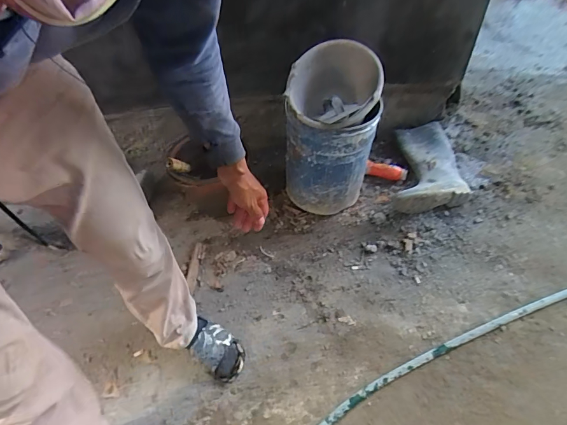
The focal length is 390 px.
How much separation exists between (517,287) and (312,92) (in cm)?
89.8

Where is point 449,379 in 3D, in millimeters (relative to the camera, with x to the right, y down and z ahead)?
(448, 450, 1038)

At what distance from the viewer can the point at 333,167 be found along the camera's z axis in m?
1.254

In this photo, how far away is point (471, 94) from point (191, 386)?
1.845 m

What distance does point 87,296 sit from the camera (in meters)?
1.311

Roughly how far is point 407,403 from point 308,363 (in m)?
0.275

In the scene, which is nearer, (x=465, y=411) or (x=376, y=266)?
(x=465, y=411)

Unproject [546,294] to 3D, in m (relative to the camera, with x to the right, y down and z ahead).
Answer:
(0.829, 0.258, 1.212)

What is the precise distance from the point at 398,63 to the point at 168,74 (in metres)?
1.167

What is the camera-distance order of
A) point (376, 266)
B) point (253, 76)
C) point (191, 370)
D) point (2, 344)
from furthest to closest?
1. point (253, 76)
2. point (376, 266)
3. point (191, 370)
4. point (2, 344)

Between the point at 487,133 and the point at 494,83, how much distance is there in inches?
21.21

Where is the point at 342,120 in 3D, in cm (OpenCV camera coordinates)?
(17.1, -26.5, 111.3)

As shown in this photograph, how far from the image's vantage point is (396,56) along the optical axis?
143.5cm

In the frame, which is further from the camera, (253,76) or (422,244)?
(253,76)

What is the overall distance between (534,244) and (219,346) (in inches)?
44.22

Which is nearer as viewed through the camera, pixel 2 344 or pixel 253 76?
pixel 2 344

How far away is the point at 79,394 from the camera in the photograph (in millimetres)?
751

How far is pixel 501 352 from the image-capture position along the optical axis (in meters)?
1.068

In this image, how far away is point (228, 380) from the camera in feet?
3.503

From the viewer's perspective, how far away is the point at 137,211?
2.214 ft

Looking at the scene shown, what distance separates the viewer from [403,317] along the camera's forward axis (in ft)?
3.813

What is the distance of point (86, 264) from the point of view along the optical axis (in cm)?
138.1

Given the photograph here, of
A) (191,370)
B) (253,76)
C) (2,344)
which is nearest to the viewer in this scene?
(2,344)
